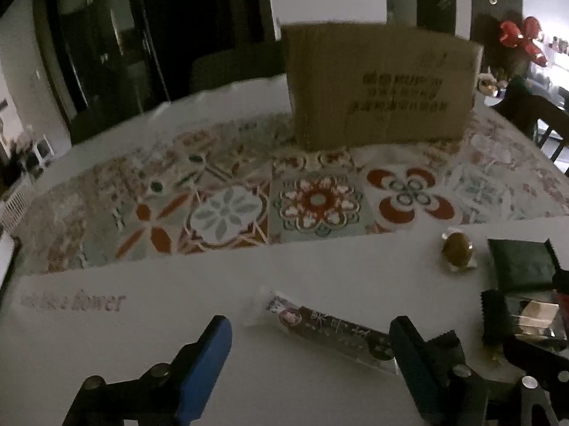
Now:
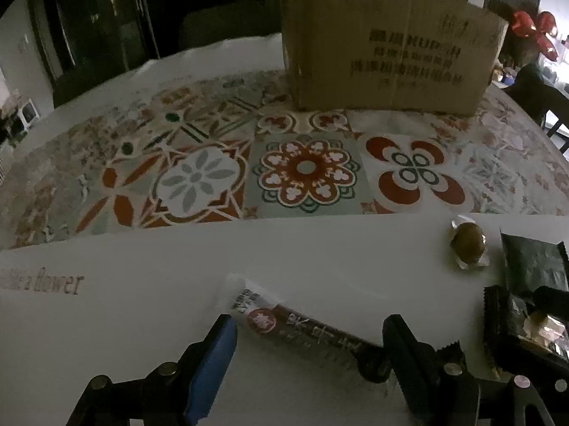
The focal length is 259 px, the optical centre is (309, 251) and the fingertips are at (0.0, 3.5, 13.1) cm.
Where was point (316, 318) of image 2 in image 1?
[332, 315]
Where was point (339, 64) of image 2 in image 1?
[339, 107]
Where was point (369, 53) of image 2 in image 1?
[364, 94]
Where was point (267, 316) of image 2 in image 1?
[294, 314]
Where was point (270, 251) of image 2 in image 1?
[293, 268]
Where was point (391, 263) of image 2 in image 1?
[392, 271]
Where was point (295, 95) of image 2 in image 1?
[303, 137]
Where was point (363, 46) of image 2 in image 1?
[358, 89]
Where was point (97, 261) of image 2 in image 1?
[138, 282]
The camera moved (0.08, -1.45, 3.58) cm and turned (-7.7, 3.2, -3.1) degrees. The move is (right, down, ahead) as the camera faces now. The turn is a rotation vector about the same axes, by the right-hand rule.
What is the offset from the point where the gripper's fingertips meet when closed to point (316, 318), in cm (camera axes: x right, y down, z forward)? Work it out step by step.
In image 1: (332, 315)
Lens distortion: small
Corrected for the turn = (332, 315) rotated by (7.7, -3.2, 3.1) degrees = (315, 280)
Shift in y = 280 − 318 = -38 px
Pixels from centre = 280 − 251 = 29 px
Depth = (focal length × move down − pixels from centre × move ahead) / shift = (259 × (-1.45) − 29 × 3.58) / (-38) = (-375.55 − 103.82) / (-38) = -479.37 / (-38) = 12.6 cm
Right of the camera = (x − centre x) × depth / focal length = (316 − 309) × 12.6 / 259 = 0.3 cm
Down from the camera = (y − centre y) × depth / focal length = (318 − 251) × 12.6 / 259 = 3.3 cm
Offset = (right, down, depth) − fingertips = (0.3, 3.3, 12.6) − (0.0, 3.5, 13.1) = (0.3, -0.2, -0.5) cm
Between the fingers? yes
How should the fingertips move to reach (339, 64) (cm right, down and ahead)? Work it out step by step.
In image 1: (339, 107)
Lens distortion: too large to triangulate
Depth by eye ≈ 19.0 cm
Right of the camera ≈ 2.7 cm
Down from the camera ≈ -17.1 cm
Offset = (right, down, depth) − fingertips = (2.7, -17.1, 19.0) − (0.0, 3.5, 13.1) = (2.7, -20.6, 5.9) cm
Between the fingers? no
